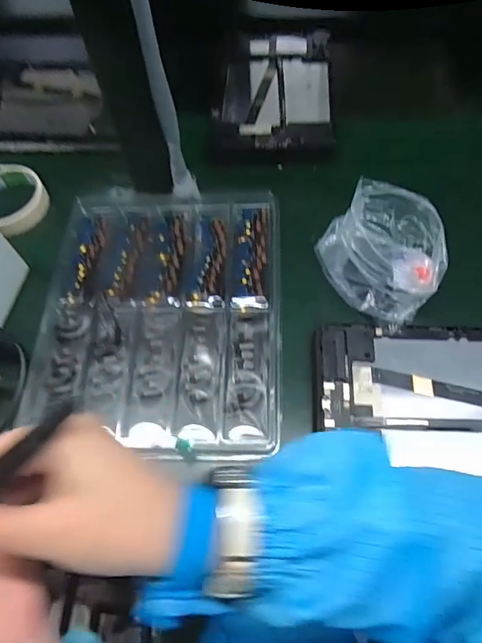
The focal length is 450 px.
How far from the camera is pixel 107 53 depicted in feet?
1.244

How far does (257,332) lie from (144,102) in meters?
0.238

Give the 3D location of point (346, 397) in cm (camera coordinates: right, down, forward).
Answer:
(8.5, 6.2, 36.1)

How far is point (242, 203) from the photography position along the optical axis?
486 mm

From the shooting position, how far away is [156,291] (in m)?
0.437

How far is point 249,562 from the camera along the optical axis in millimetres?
203

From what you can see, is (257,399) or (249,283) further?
(249,283)

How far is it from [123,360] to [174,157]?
0.710 ft

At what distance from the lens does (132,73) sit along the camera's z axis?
389mm

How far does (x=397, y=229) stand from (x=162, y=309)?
23.9cm

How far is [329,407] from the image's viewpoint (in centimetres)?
35.9

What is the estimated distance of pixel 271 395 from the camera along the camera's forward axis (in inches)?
15.11

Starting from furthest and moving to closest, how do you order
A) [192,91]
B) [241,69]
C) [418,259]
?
[192,91] → [241,69] → [418,259]

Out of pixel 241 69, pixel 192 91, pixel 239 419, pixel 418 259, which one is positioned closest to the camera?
pixel 239 419

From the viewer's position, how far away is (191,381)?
395 millimetres

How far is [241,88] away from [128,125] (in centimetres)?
20.7

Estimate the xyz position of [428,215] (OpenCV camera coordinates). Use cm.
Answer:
(17.2, -9.8, 41.0)

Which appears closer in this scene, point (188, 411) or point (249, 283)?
point (188, 411)

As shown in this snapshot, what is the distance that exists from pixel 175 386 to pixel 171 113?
0.258 meters

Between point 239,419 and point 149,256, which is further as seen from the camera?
point 149,256

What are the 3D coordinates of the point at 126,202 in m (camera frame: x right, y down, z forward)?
(-0.129, -0.133, 0.500)

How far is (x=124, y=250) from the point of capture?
18.53 inches

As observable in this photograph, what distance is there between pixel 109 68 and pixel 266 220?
0.663 ft
